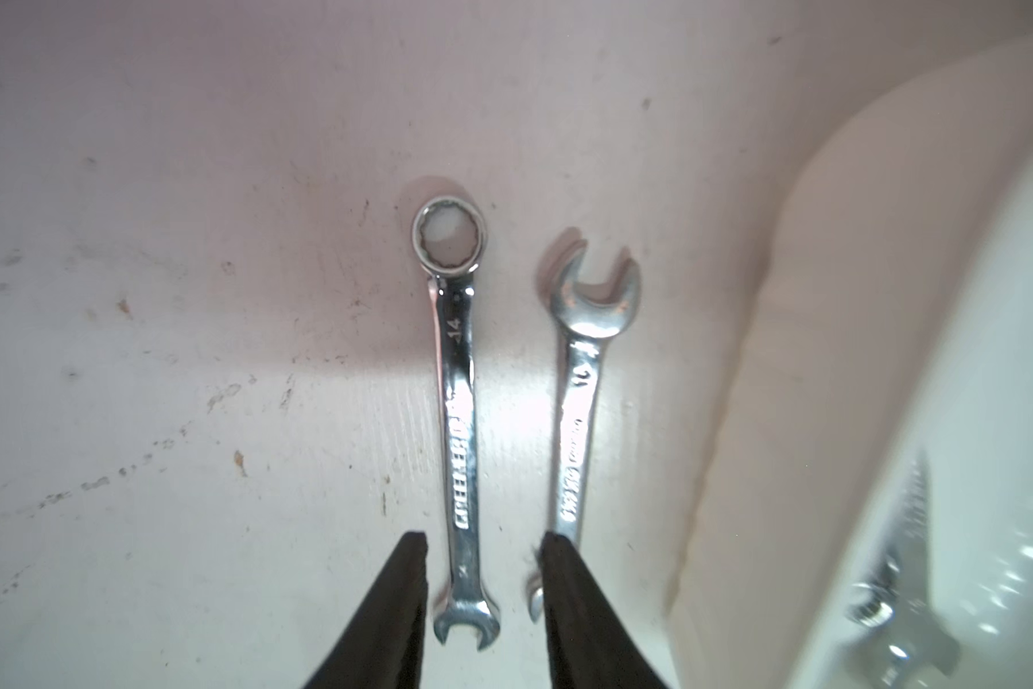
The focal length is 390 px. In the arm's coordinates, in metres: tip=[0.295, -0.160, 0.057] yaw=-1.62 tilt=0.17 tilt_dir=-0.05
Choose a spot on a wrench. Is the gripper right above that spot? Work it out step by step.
Wrench: pixel (468, 606)
Where the gripper would land: (482, 444)
Offset right in the picture ≈ -0.006 m
Offset up in the picture ≈ -0.073 m
Picture right, in the arm's axes = (cos(yaw), sin(yaw)) = (cos(-1.62), sin(-1.62)) = (-0.049, -0.999)
Picture up, in the arm's axes = (-sin(yaw), cos(yaw)) = (0.999, -0.049)
Move = offset right · picture right + offset up · picture up = -0.006 · (-0.049, -0.999) + (-0.073) · (0.999, -0.049) = (-0.073, 0.010) m
Target = tip + move = (0.295, -0.160) + (-0.073, 0.010) = (0.222, -0.150) m
Length of the move = √((-0.073)² + 0.010²) = 0.074 m
Lined up (within 0.02 m)? 0.074 ≥ 0.02, so no
